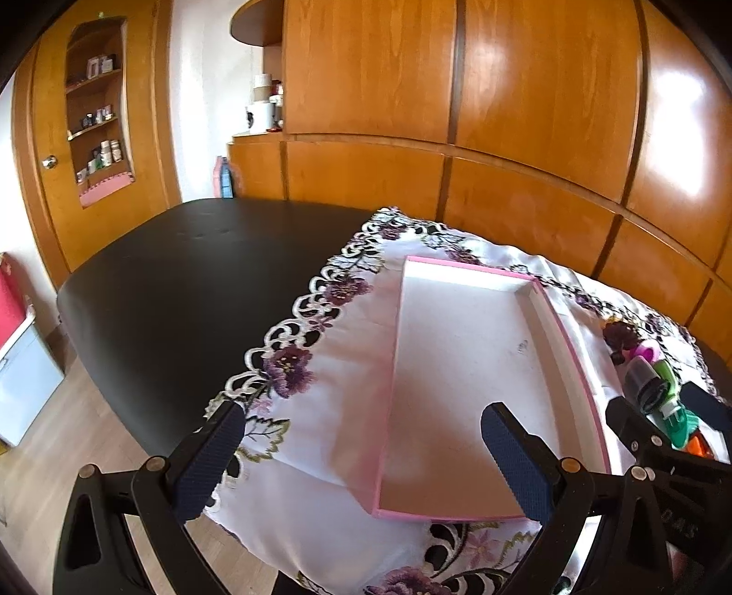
Q: Can you tell how far the surface at 480,546 is from the camera?
a) 24.0 centimetres b) 12.6 centimetres c) 45.7 centimetres d) 6.6 centimetres
A: b) 12.6 centimetres
Q: Depth-wise, which is further back, the black table at pixel 194,283 or the surface at 396,428?
a) the black table at pixel 194,283 b) the surface at 396,428
A: a) the black table at pixel 194,283
Q: Distance of the shallow pink-rimmed tray at pixel 472,374 from the lens?
a) 24.7 centimetres b) 14.9 centimetres
A: a) 24.7 centimetres
Q: Could you estimate how far the surface at 562,462 is from the camera?
a) 5.9 centimetres b) 11.0 centimetres
A: a) 5.9 centimetres
